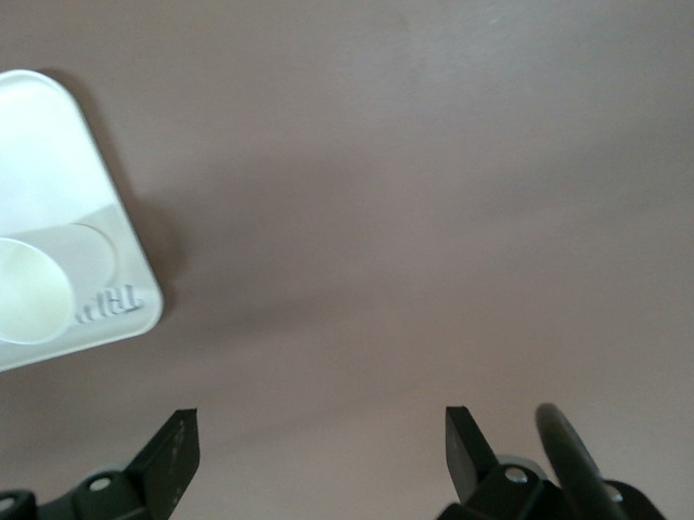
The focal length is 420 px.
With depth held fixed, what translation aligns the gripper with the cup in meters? 0.176 meters to the left, 0.044 meters up
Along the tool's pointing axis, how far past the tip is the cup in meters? 0.113 meters
